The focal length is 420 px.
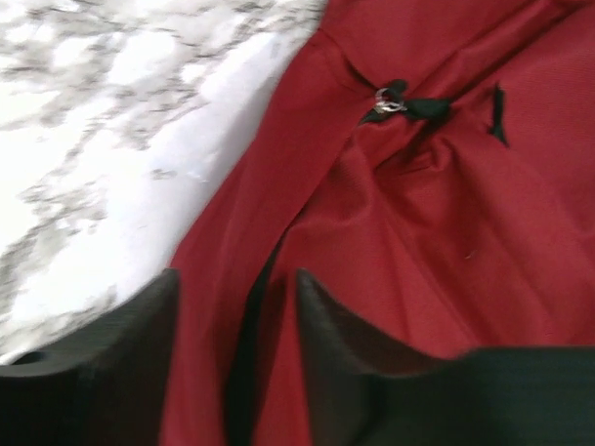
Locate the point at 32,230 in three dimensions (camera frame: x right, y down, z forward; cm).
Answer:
(-14.4, 0.4, 21.5)

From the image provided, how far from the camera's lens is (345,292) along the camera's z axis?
6.83 inches

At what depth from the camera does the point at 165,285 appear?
121mm

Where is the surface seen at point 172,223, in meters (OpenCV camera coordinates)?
(-0.073, 0.000, 0.240)

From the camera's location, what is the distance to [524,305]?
0.688ft

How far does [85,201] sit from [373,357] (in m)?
0.202

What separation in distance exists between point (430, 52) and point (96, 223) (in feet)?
0.700

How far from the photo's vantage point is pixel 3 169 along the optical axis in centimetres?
20.9

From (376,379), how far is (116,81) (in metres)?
0.227

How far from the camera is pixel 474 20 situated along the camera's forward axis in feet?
0.841

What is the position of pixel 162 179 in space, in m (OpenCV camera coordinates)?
(-0.078, -0.025, 0.237)

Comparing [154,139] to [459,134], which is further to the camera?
[154,139]

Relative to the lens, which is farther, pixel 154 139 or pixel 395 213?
pixel 154 139

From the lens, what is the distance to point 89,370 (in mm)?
63

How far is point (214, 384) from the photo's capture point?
0.142 metres

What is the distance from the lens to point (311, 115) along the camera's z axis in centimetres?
18.5

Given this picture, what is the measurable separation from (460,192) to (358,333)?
0.138m

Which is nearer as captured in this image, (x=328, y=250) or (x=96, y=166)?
(x=328, y=250)

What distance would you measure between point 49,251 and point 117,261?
0.036 m

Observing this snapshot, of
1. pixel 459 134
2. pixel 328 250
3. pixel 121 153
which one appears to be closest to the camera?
pixel 328 250

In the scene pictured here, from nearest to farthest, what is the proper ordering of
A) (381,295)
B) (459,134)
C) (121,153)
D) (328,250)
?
(328,250), (381,295), (459,134), (121,153)

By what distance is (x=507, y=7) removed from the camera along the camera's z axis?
0.850ft

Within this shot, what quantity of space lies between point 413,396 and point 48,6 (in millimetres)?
258
